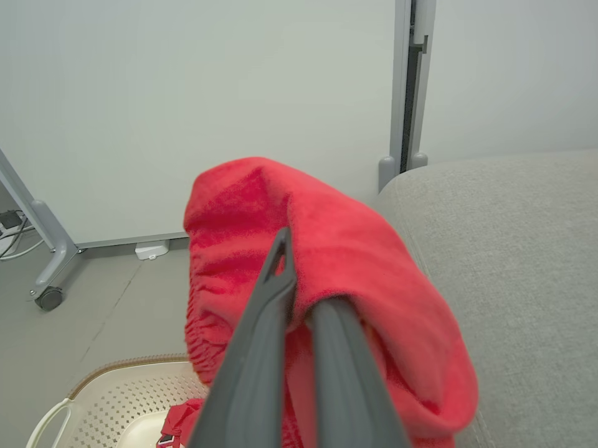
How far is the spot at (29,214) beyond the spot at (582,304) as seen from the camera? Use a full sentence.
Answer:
The depth offset of the spot at (29,214) relative to the spot at (582,304) is 60.3 cm.
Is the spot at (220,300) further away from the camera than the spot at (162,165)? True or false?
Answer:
False.
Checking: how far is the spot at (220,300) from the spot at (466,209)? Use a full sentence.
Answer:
From the spot at (220,300) to the spot at (466,209) it is 34.6 cm.
